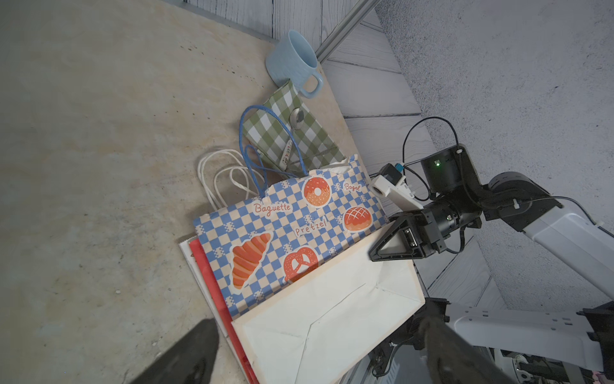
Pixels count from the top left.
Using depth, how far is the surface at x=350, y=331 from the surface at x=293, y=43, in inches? Approx. 21.7 inches.
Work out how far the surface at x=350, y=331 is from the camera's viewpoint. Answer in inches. Approx. 12.1 inches.
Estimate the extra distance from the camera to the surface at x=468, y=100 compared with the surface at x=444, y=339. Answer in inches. Approx. 19.0 inches.
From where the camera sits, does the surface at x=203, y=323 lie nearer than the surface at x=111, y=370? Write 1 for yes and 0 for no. 1
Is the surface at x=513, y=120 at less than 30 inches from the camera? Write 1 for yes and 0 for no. 1
